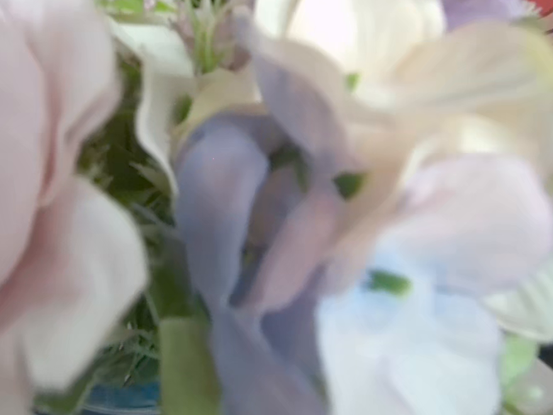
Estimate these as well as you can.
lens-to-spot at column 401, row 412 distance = 2.5 in
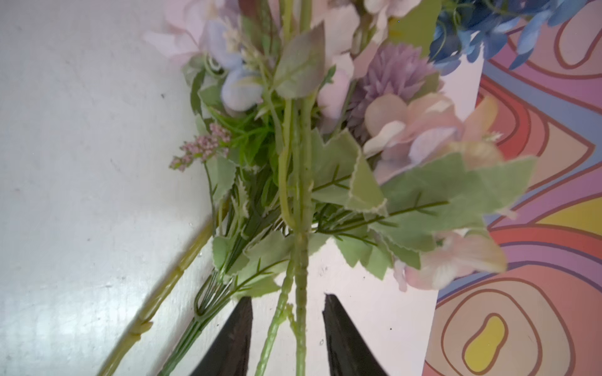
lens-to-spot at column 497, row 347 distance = 11.4 in
